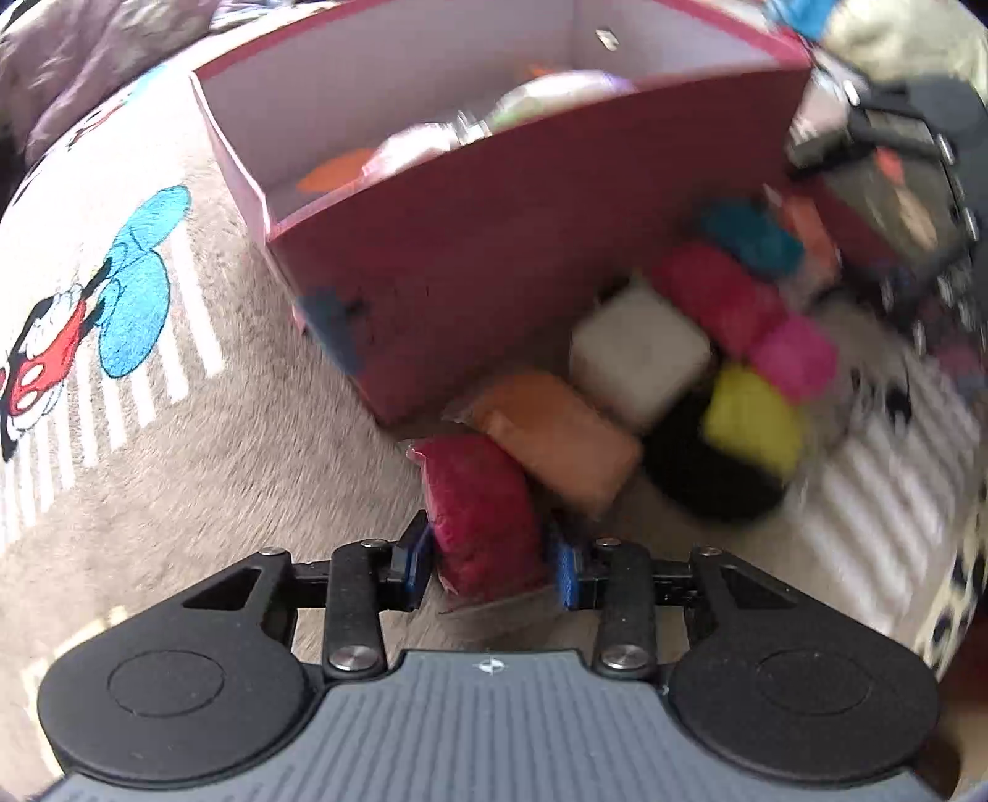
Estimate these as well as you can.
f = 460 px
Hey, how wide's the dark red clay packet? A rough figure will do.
I'd say 31 mm.

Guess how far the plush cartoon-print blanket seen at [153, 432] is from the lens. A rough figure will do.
Maybe 184 mm.

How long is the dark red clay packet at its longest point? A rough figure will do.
About 54 mm, I think.

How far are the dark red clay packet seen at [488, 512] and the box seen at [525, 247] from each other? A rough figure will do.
Roughly 83 mm in a straight line.

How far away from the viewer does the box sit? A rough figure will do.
The camera is 142 mm from the box.

